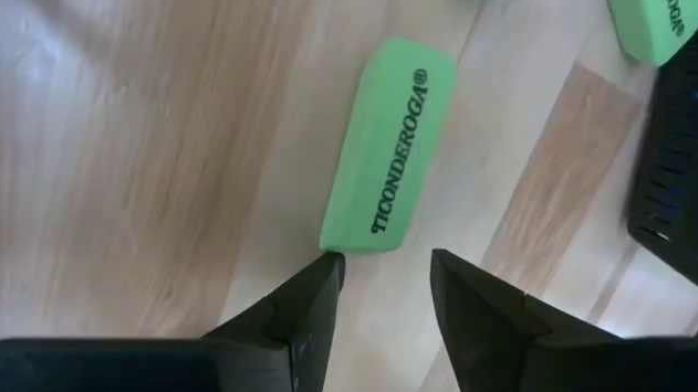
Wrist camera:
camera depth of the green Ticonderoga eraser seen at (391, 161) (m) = 0.093
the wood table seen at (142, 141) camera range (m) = 0.089
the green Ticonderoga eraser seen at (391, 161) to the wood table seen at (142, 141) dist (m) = 0.062
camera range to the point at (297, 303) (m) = 0.070
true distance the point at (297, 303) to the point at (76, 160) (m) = 0.065
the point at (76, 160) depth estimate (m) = 0.086
